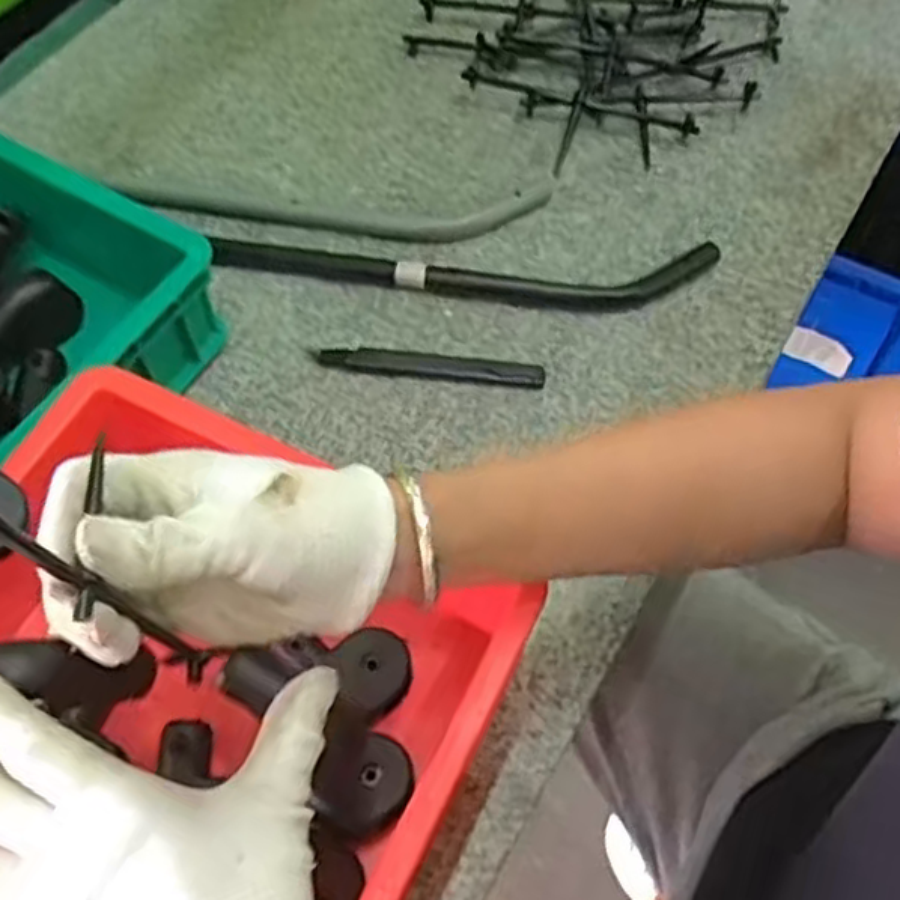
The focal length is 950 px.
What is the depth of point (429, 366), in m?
0.593
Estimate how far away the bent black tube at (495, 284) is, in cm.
63.1
